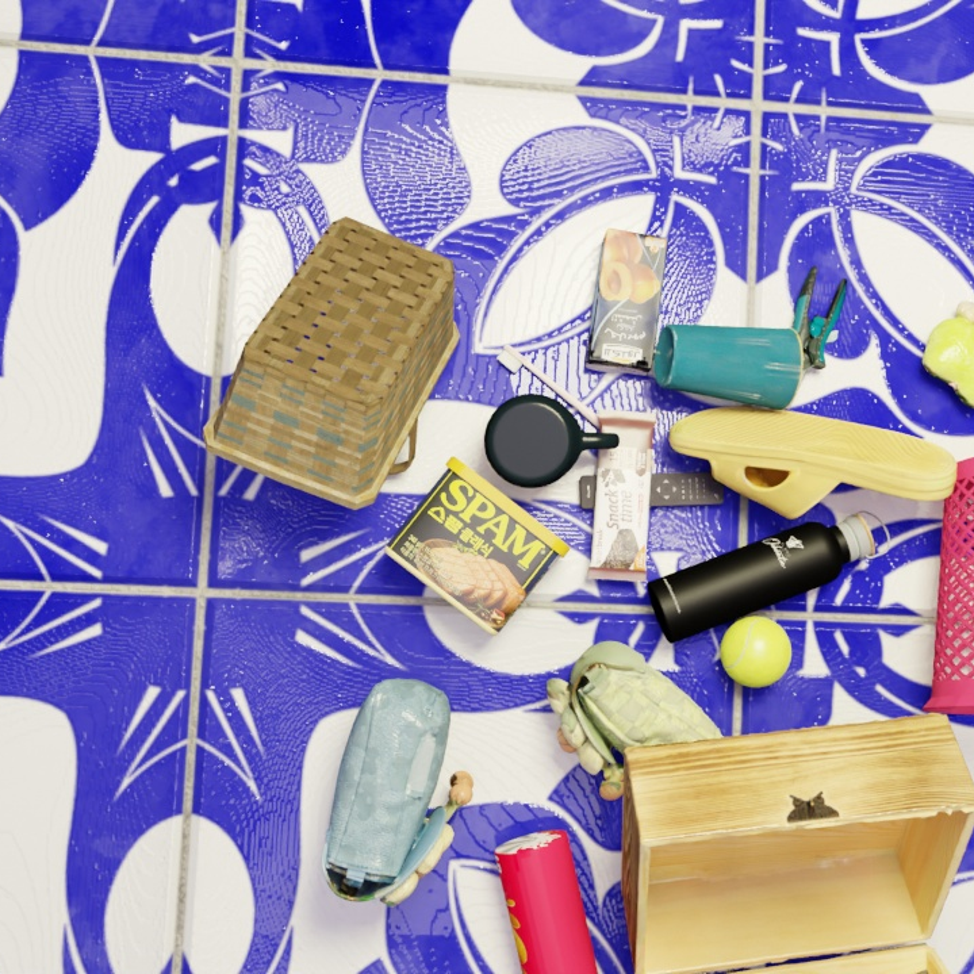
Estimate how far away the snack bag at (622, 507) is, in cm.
115.7
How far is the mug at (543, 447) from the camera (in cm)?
112.2
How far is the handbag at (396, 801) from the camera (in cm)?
108.4
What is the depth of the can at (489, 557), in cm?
112.7
